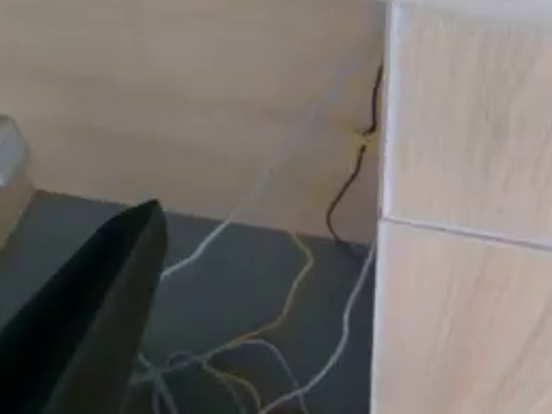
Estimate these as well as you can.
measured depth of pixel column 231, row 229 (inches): 51.4
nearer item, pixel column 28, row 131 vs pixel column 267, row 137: pixel column 267, row 137
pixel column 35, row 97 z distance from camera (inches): 46.8
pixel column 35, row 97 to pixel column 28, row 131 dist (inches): 4.1
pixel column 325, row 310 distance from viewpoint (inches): 47.0
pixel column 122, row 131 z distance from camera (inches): 47.0
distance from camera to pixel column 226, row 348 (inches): 46.7
